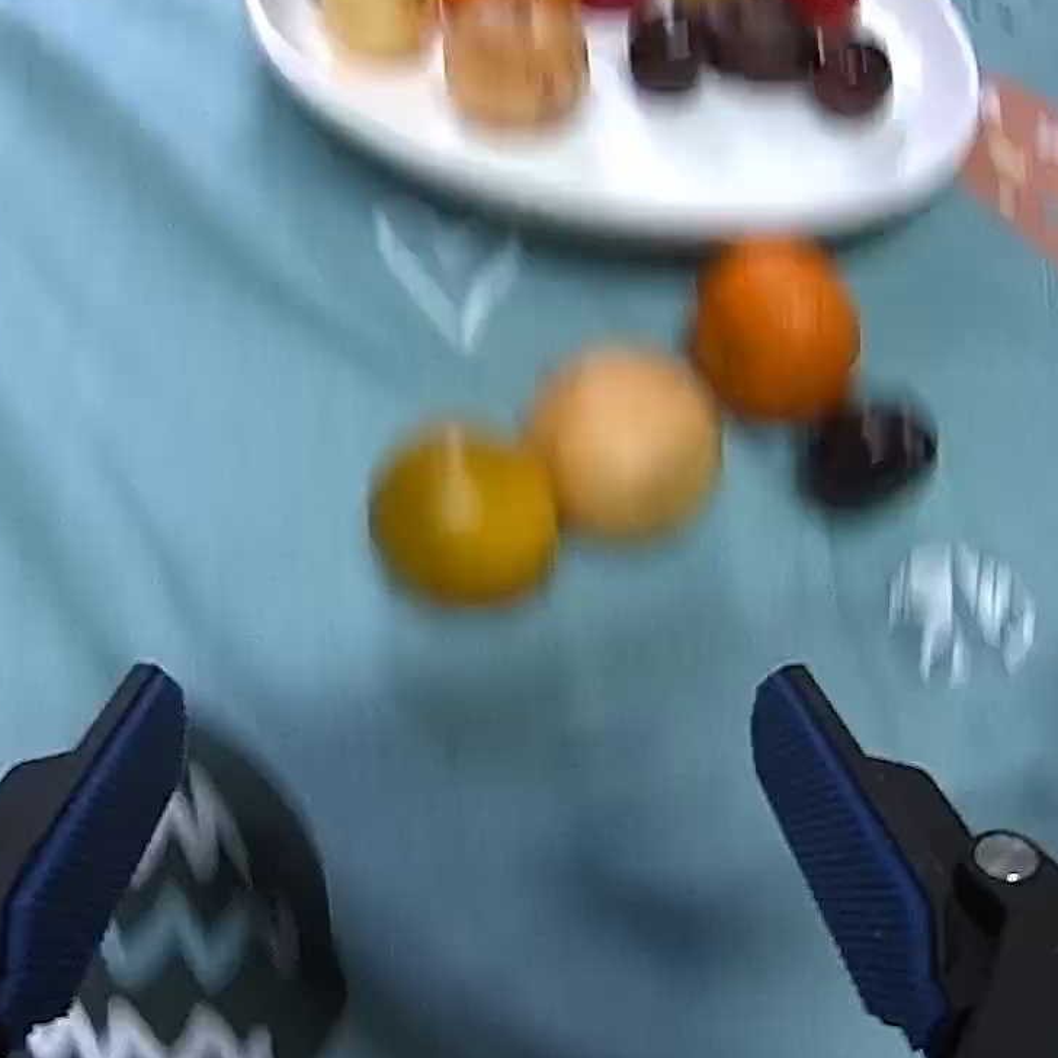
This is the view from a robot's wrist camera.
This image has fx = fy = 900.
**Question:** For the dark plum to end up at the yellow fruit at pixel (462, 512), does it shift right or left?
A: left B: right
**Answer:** A: left

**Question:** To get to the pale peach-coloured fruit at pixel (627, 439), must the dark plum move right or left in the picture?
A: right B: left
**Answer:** B: left

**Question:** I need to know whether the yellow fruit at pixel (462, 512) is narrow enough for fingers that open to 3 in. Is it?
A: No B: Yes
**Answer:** B: Yes

